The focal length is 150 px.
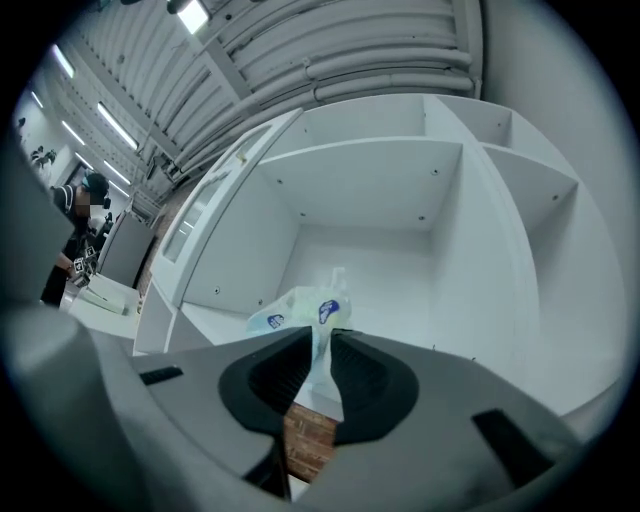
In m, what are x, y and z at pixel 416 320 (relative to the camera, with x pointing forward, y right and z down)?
(0.275, 0.203, 0.140)

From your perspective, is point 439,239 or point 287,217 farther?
point 287,217

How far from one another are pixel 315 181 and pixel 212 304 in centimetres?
32.0

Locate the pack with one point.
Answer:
(301,311)

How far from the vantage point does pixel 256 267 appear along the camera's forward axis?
335 millimetres

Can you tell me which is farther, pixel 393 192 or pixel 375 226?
pixel 375 226

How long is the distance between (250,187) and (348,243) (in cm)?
27.7

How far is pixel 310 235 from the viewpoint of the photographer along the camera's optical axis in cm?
45.5

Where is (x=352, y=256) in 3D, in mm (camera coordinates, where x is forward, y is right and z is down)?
(385, 81, 5)

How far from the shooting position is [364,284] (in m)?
0.34

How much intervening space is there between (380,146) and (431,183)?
116 millimetres

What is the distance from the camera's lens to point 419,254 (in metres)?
0.33

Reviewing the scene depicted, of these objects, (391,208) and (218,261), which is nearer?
(218,261)

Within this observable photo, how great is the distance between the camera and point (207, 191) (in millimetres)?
338

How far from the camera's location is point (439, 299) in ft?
0.78

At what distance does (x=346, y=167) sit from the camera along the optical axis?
25.2 cm

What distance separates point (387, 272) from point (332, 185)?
0.23m

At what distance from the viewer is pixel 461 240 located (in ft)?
0.57
